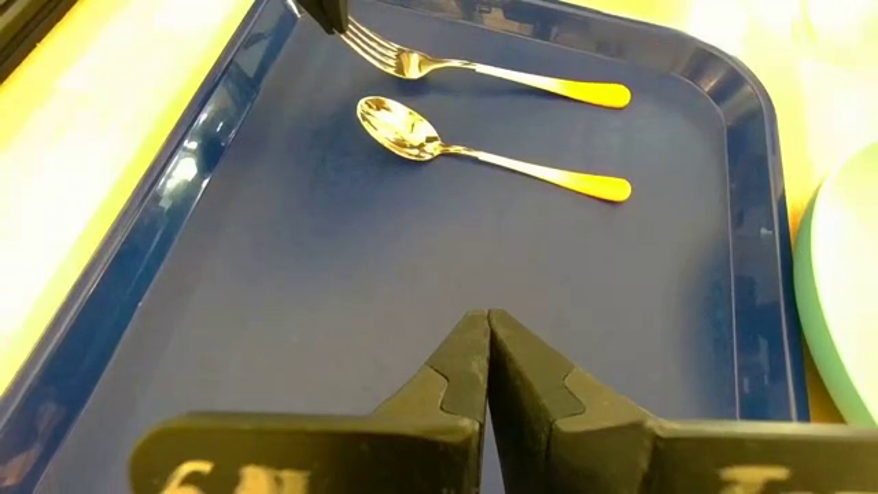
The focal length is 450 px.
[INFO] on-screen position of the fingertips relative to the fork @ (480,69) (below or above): below
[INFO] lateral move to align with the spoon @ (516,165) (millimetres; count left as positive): -34
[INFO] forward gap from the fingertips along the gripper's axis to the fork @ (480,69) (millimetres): 229
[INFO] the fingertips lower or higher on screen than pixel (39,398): higher
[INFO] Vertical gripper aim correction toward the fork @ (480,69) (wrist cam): up
